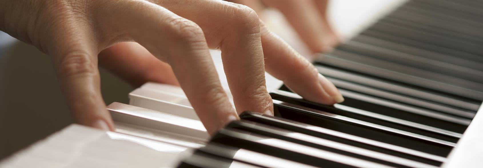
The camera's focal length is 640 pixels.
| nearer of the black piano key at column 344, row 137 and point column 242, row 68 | black piano key at column 344, row 137 |
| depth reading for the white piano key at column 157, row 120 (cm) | 26.8 |
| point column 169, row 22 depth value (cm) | 28.0 |
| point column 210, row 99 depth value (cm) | 27.2 |
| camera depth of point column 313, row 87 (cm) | 31.4 |
